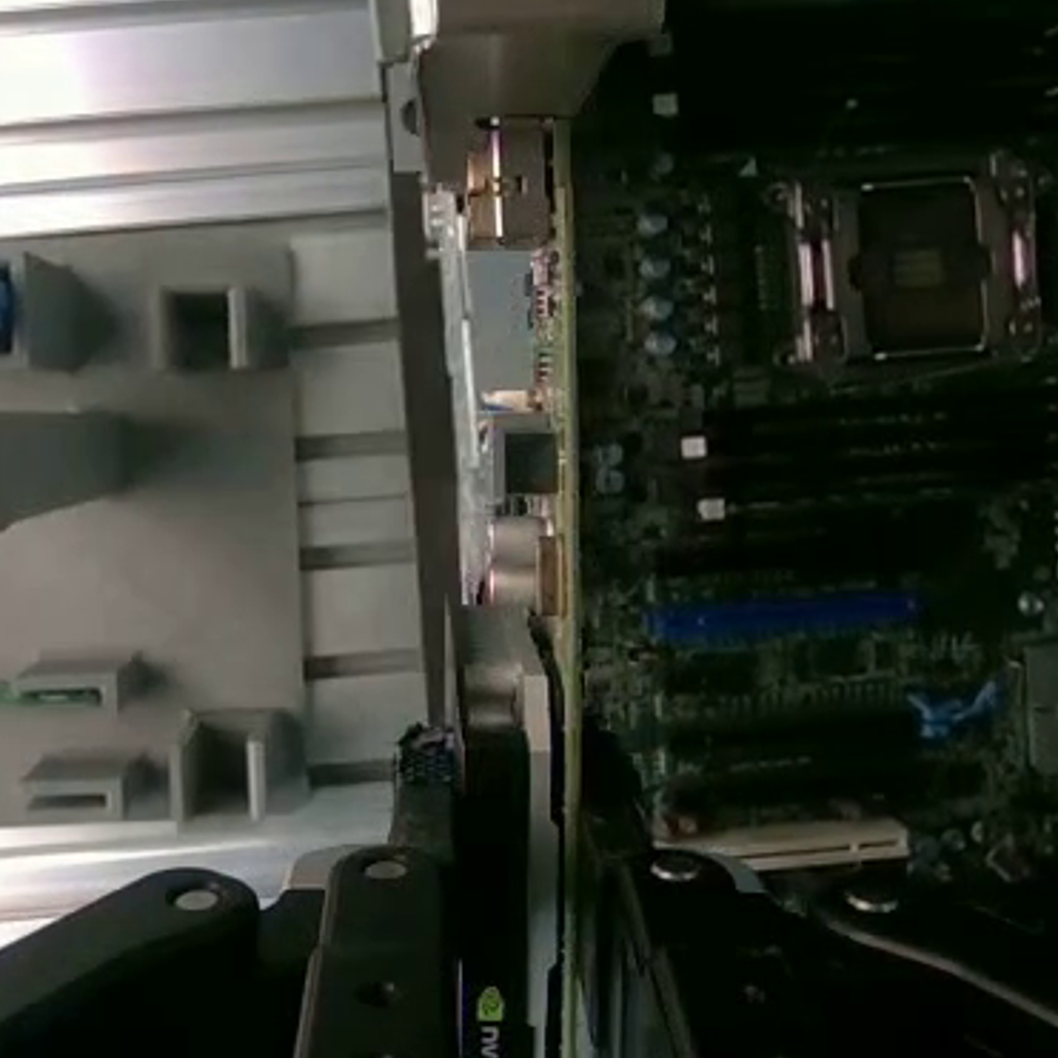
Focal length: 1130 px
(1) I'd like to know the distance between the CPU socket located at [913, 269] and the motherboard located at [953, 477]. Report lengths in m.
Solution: about 0.074m
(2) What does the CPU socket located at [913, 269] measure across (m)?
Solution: about 0.085m
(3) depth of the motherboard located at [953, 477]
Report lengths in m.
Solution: about 0.391m
